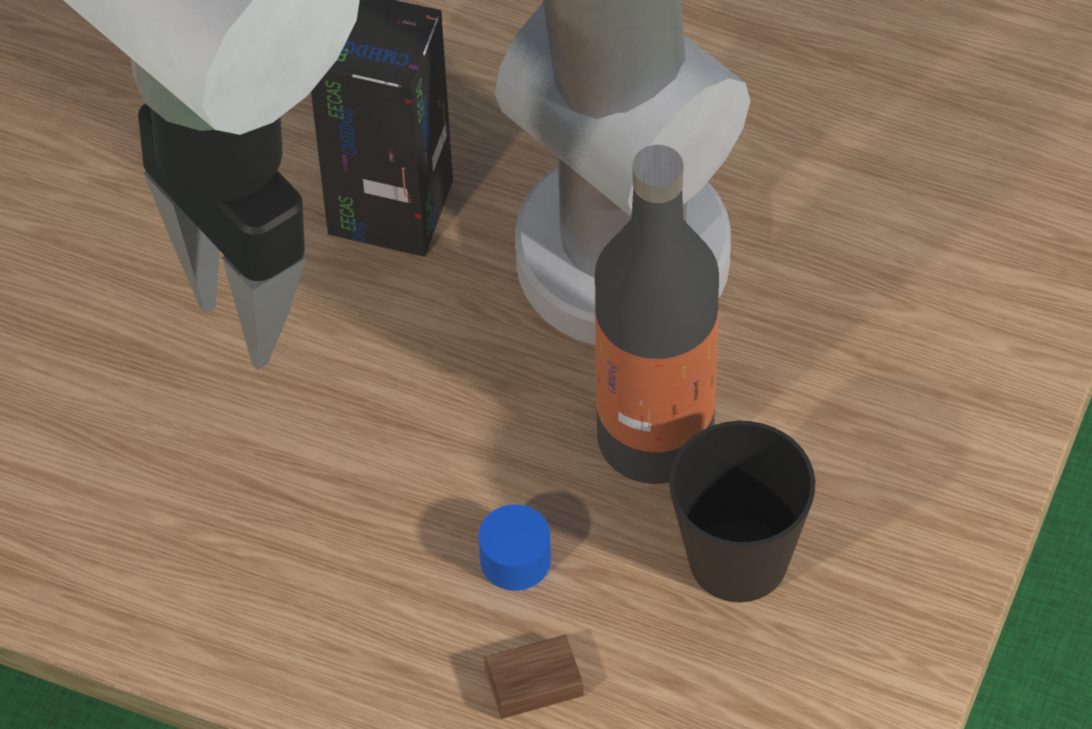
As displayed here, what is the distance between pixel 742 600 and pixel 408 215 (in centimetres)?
34.6

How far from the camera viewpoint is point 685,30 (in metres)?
2.67

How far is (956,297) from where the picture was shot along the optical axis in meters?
2.55

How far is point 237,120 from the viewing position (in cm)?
196.6

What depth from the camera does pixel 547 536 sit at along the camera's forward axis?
242.3 cm

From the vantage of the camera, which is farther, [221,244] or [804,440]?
[804,440]

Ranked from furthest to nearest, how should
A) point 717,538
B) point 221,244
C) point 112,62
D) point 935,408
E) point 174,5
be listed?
1. point 112,62
2. point 935,408
3. point 717,538
4. point 221,244
5. point 174,5

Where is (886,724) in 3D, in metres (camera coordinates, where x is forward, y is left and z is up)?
(2.383, -0.211, -0.223)

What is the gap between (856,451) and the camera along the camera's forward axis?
8.163ft

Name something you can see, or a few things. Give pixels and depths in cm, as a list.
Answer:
- cylinder (514,547): 241.9 cm
- block (533,676): 238.3 cm

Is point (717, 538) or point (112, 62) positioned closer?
point (717, 538)

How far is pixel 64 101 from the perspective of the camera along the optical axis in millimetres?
2651

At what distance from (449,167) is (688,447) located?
31.4 cm

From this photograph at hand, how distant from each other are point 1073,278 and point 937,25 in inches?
8.93

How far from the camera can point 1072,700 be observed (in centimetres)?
313.9

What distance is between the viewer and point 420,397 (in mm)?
2517

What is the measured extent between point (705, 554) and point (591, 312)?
214 mm

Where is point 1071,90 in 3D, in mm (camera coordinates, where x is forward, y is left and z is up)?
(2640, -361, 188)
